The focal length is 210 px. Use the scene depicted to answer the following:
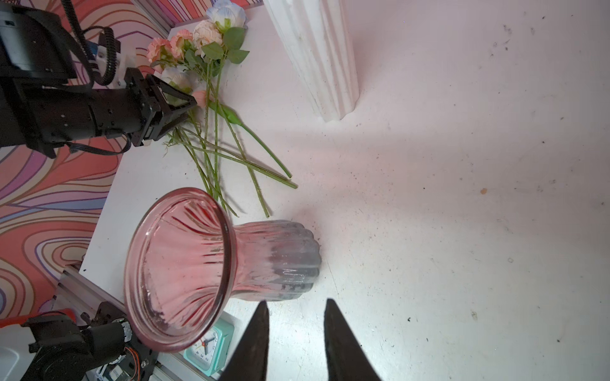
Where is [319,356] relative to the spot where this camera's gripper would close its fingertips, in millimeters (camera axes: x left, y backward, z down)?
(-38, -192, 159)

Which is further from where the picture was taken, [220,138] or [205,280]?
[220,138]

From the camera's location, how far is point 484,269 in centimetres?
24.4

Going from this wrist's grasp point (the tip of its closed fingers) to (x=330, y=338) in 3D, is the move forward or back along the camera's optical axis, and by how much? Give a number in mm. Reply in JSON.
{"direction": "back", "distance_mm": 21}

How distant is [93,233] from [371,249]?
68.0 centimetres

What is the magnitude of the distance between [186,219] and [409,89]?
35.3 cm

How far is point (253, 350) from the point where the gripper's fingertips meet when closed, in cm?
3.0

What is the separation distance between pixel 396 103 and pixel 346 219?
18.8 cm

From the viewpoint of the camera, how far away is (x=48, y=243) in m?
0.54

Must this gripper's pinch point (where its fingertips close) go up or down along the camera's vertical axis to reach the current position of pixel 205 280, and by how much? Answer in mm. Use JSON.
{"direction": "down", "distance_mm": 25}

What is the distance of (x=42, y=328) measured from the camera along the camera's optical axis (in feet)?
1.04

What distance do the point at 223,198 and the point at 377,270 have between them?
0.29 meters

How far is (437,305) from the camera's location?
252 mm

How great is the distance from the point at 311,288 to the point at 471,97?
0.34m

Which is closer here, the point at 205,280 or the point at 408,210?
the point at 205,280

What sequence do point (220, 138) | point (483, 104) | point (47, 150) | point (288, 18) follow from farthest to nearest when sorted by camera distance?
point (220, 138) → point (483, 104) → point (47, 150) → point (288, 18)

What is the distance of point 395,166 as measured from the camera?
1.016 ft

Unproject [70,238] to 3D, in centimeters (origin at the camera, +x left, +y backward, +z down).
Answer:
(59.6, -57.2, 12.3)

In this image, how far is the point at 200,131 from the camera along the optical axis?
0.48 m

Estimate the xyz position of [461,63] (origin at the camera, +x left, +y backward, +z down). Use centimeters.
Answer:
(-24.7, -31.0, -17.2)

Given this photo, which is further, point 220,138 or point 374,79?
point 220,138

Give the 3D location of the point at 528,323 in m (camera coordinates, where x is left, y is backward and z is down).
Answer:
(-0.244, -0.220, 0.129)

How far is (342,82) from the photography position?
0.29 meters

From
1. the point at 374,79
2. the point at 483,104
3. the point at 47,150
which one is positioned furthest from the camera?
the point at 374,79

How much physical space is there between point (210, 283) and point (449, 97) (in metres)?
0.38

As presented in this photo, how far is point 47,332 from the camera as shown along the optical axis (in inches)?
12.36

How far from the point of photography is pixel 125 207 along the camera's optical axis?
53.3 cm
